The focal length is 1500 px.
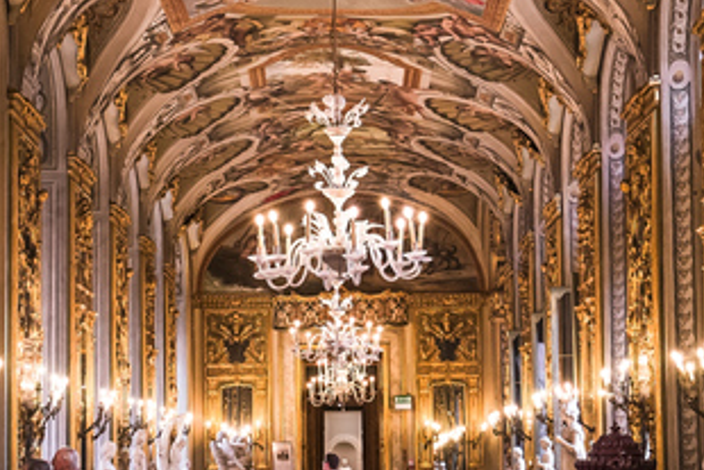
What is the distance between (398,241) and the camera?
49.4 feet

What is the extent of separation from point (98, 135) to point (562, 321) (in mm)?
6834

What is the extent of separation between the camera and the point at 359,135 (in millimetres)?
27204

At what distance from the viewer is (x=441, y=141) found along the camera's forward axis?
26614 millimetres

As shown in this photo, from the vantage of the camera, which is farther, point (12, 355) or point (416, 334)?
point (416, 334)

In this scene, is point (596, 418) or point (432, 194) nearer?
point (596, 418)

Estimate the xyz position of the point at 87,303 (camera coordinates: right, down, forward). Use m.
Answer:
(-3.28, 0.85, 18.50)

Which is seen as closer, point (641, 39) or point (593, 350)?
point (641, 39)

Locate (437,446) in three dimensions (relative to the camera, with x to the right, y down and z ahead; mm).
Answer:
(1848, 4588, 32392)

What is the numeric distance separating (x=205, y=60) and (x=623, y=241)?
7.16 m

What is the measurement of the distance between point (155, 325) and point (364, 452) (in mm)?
10807

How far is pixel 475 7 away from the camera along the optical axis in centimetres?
1859

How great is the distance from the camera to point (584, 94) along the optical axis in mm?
18318

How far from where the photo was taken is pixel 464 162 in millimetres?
27924

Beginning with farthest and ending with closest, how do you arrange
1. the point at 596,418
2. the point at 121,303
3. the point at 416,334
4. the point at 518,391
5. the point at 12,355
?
the point at 416,334 → the point at 518,391 → the point at 121,303 → the point at 596,418 → the point at 12,355

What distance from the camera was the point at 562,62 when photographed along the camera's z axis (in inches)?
727

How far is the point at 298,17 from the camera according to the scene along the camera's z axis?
19695 mm

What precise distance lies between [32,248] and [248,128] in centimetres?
1083

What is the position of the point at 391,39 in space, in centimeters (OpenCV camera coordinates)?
(54, -267, 2070)

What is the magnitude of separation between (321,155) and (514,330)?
4938 mm

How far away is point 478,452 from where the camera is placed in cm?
3222

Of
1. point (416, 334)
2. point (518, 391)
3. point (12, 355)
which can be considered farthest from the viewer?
point (416, 334)

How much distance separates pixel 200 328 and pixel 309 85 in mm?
10705
